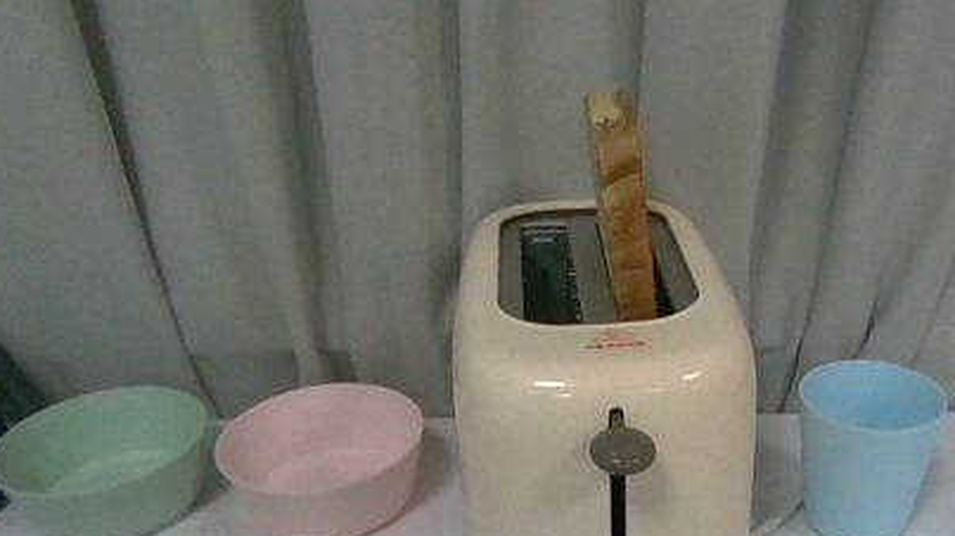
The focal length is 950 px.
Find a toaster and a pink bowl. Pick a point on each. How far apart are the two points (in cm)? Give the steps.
Toaster: at (532, 423), depth ≈ 36.6 cm
Pink bowl: at (318, 458), depth ≈ 58.6 cm
Difference in the image plane ≈ 14.5 cm
Depth difference = 58.6 − 36.6 = 22.0 cm
Total distance = √(difference in the image plane² + depth difference²) = √(14.5² + 22.0²) = 26.3 cm
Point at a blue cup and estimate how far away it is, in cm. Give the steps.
Pixel: (873, 447)
Edges: (802, 454), (934, 454)
Apparent span = 934 − 802 = 132 px
True span ≈ 6.7 cm
Depth = focal length × true span ÷ apparent span = 950 × 6.7 ÷ 132 = 48.2 cm
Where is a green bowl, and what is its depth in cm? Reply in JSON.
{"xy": [95, 463], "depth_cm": 58.0}
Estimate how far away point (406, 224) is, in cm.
53.4
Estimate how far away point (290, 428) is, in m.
0.578
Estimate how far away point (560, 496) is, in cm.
37.6
